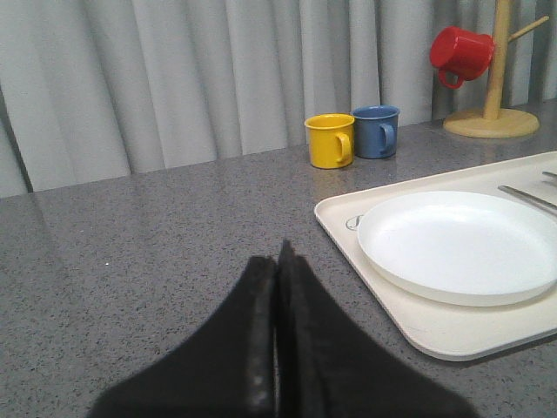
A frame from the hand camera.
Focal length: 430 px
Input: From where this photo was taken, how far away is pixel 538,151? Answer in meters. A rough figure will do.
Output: Somewhere near 0.64 m.
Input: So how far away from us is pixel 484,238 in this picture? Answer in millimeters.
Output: Roughly 439 mm from the viewpoint.
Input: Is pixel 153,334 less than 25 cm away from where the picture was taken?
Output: No.
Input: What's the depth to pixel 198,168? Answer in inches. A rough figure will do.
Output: I'd say 29 in.
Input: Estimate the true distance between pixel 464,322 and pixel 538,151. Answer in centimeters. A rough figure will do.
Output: I get 42 cm.
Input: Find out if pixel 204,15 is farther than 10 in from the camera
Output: Yes.
